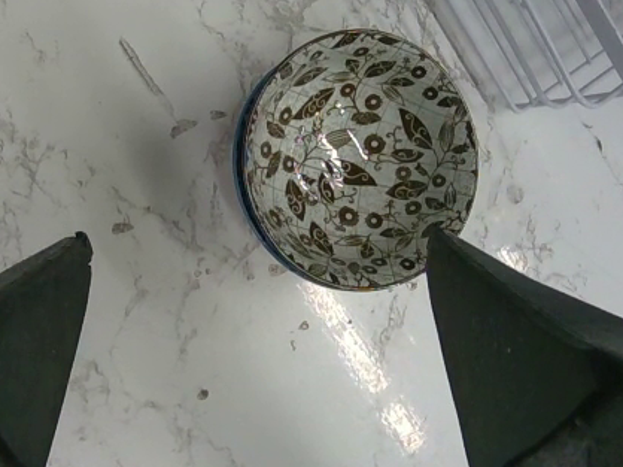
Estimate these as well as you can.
Would going 9 inches forward take the gripper's fingertips beyond the patterned bowl seen at x=355, y=143? Yes.
Will a move to the left bring the gripper farther from the patterned bowl seen at x=355, y=143? Yes.
